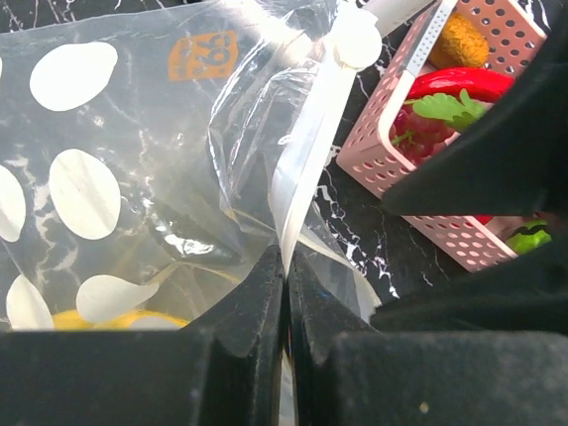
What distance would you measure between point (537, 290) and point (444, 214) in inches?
3.84

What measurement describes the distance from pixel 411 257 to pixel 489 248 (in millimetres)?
69

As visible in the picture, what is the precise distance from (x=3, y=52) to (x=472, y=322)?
12.60 inches

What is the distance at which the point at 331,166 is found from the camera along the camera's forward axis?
37.6cm

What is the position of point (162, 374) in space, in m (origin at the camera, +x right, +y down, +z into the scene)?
(-0.009, 0.012, 0.032)

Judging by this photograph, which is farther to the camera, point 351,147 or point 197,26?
point 351,147

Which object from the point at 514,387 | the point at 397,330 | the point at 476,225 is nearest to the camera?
the point at 514,387

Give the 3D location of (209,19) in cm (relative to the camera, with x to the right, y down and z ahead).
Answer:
(-5.6, -14.6, 32.1)

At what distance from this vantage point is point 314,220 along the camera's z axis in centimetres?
36.0

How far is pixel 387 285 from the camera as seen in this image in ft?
1.272

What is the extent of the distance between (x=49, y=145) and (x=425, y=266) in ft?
1.087

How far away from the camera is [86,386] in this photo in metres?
0.031

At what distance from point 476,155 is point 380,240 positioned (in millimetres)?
206

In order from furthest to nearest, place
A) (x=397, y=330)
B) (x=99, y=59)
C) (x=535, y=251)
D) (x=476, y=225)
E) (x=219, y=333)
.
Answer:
(x=476, y=225), (x=99, y=59), (x=397, y=330), (x=535, y=251), (x=219, y=333)

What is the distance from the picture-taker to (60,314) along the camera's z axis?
0.278 m

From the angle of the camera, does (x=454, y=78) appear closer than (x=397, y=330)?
No

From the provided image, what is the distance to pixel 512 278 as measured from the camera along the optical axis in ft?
0.433

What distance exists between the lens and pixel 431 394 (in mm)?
30

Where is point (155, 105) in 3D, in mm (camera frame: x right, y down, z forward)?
(-93, -77, 309)

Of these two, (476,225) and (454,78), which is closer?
(476,225)

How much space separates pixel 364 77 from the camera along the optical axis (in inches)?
15.81

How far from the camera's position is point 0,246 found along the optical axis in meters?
0.274

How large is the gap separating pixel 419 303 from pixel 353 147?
8.23 inches
